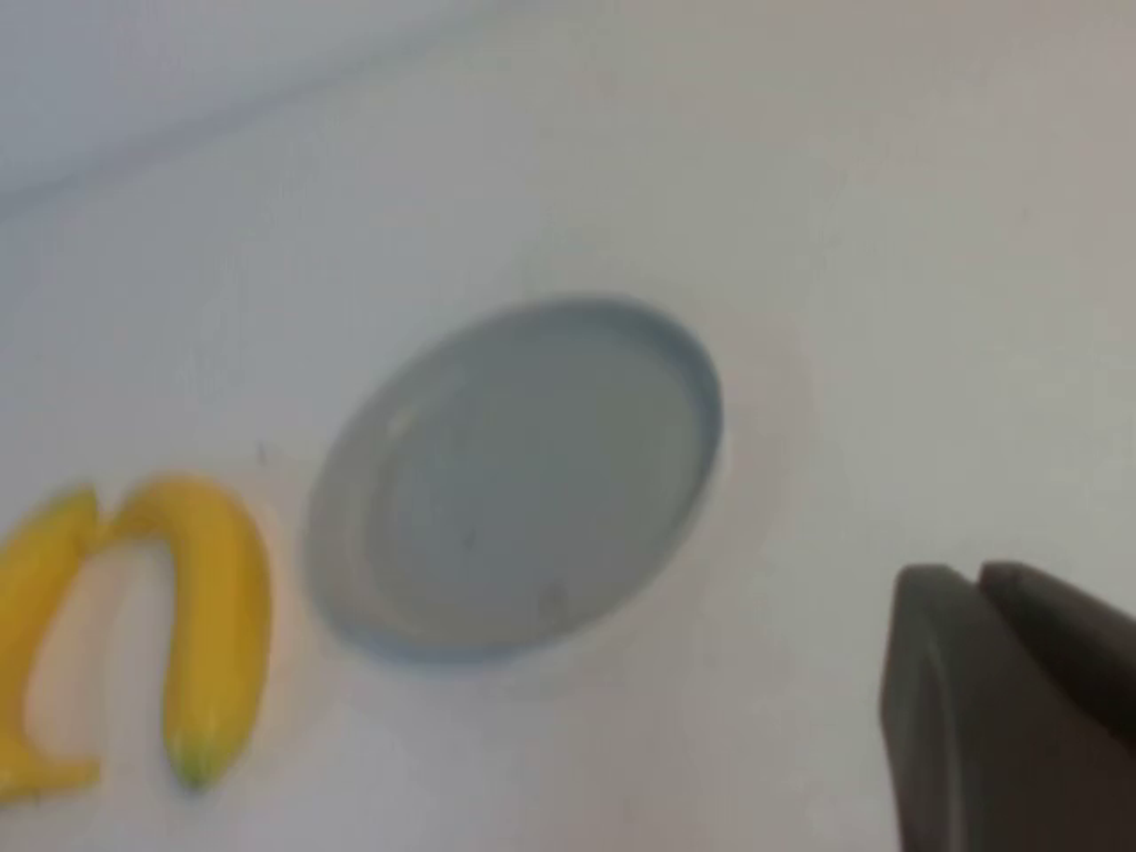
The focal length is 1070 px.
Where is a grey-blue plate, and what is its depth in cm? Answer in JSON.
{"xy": [515, 483], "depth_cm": 46.9}
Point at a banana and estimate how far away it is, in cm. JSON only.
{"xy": [48, 560], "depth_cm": 53.9}
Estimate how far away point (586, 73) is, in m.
0.706
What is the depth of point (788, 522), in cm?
39.8
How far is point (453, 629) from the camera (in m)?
0.430
